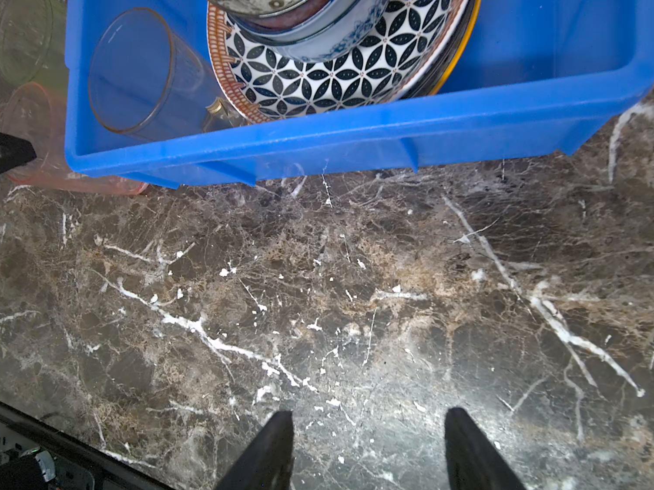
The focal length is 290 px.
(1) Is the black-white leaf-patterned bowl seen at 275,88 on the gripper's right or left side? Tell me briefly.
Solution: left
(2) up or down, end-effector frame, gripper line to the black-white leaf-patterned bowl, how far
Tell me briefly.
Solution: 0.096 m up relative to the gripper axis.
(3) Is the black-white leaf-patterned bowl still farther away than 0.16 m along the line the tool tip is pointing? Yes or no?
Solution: yes
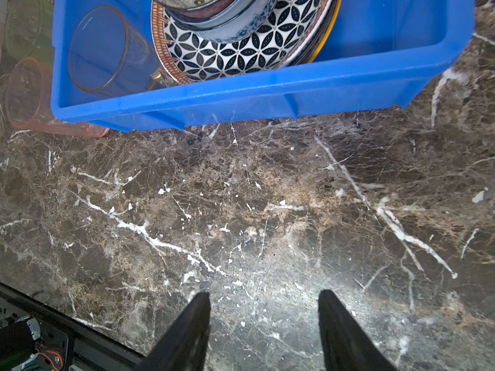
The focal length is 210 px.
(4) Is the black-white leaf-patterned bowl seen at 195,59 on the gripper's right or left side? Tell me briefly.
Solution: left
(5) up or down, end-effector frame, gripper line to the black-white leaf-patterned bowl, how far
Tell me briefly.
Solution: 0.099 m up relative to the gripper axis.
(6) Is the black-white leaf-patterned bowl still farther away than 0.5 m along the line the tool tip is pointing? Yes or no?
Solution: no
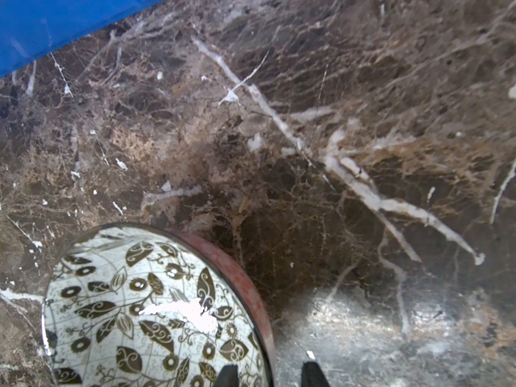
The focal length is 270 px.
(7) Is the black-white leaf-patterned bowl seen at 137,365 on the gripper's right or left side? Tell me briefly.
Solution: left
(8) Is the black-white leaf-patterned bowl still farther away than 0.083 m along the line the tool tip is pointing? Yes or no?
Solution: no
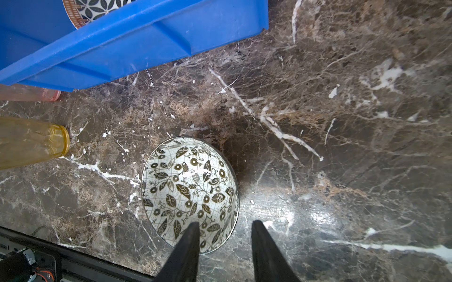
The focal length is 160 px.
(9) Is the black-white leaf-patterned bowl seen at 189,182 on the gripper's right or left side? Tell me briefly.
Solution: left
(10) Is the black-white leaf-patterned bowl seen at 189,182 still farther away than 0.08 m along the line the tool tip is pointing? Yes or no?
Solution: yes
